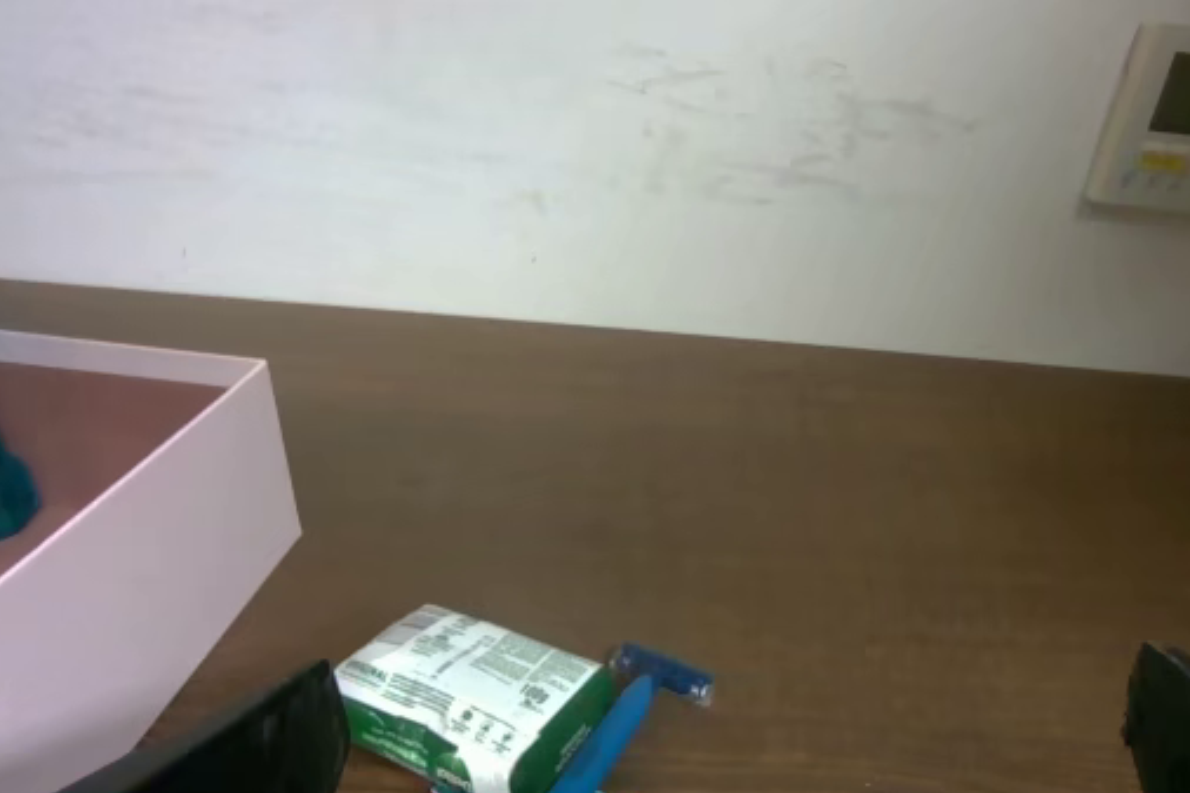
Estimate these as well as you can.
The green-and-white box width? (Unit: centimeters) Round it.
Answer: 5 cm
How far away from the viewer does the green-and-white box sit? (Unit: centimeters) Round it.
Answer: 25 cm
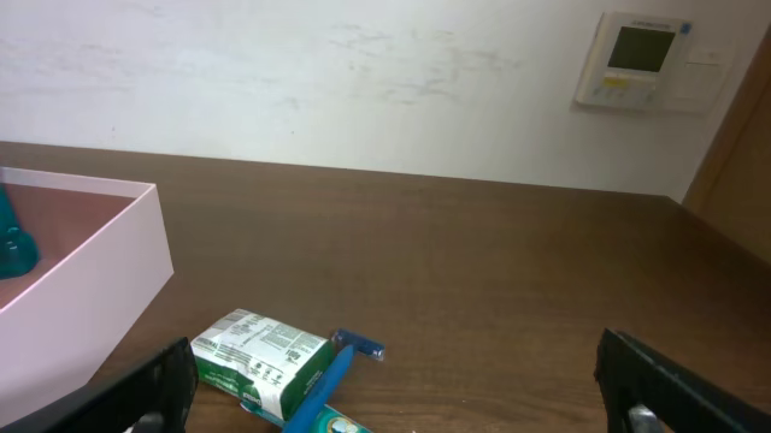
How far away from the viewer does the green-and-white box sit? (Unit: centimeters) Round it.
Answer: 25 cm
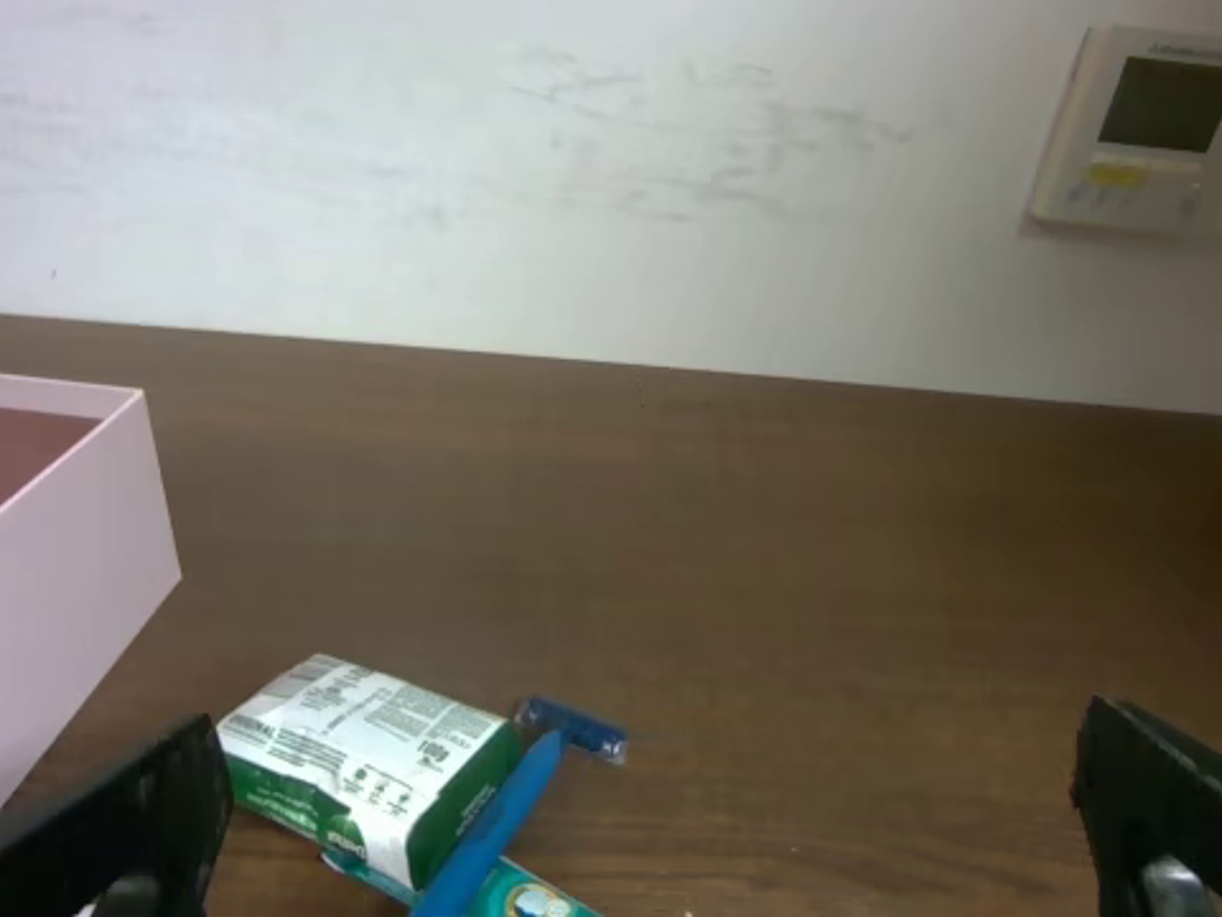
How far away from the viewer does the green-and-white box sit? (Unit: centimeters) Round it.
Answer: 25 cm
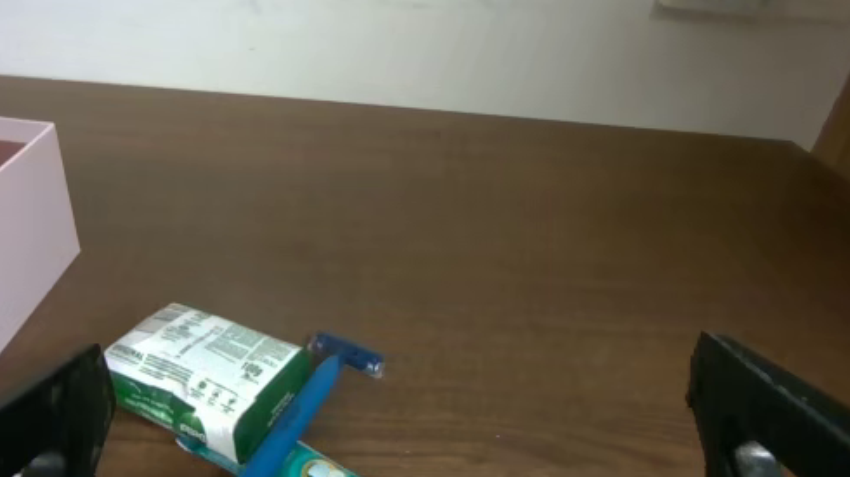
How far away from the viewer does the green-and-white box sit? (Unit: centimeters) Round it.
Answer: 25 cm
